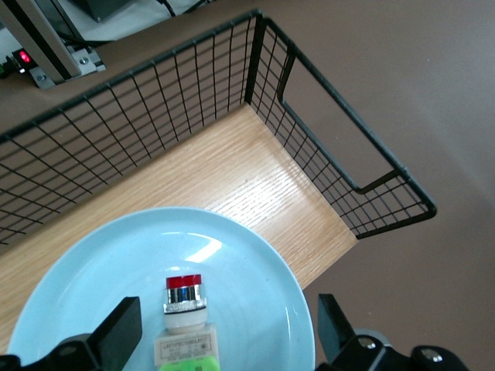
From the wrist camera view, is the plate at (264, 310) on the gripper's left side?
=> No
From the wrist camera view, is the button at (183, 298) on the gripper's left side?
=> Yes
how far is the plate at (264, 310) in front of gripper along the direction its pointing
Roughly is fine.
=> About 2 in
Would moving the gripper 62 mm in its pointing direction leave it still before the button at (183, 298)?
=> No
